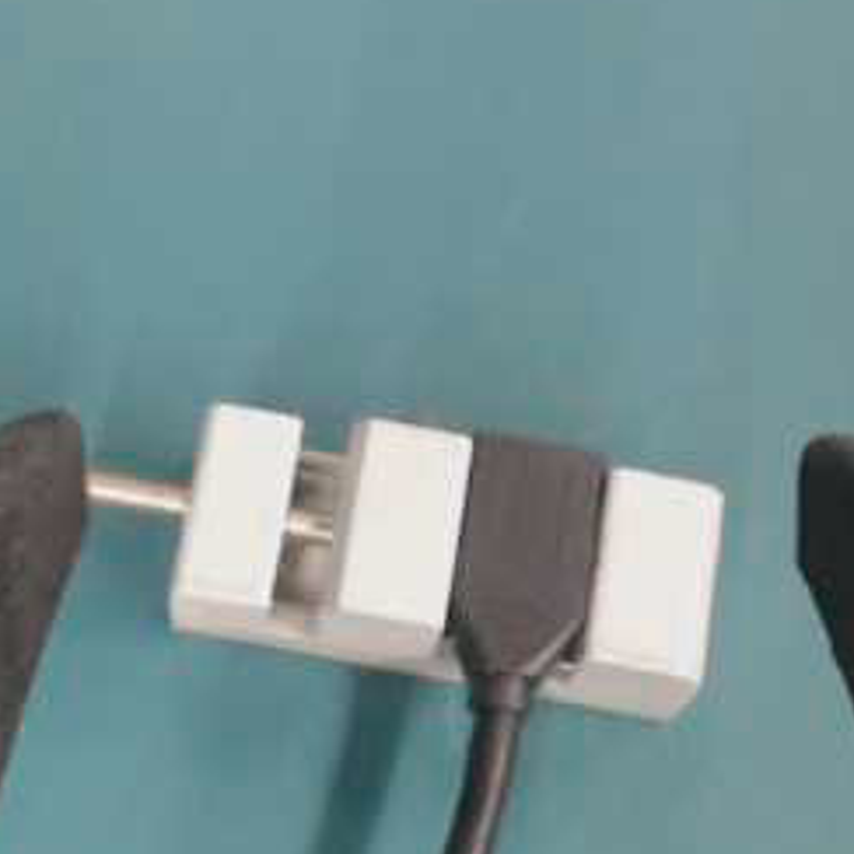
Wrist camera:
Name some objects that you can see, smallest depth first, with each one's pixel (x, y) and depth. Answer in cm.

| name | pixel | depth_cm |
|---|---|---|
| white plastic block | [649, 617] | 27.4 |
| white plastic block | [229, 554] | 27.4 |
| white plastic block | [400, 505] | 27.5 |

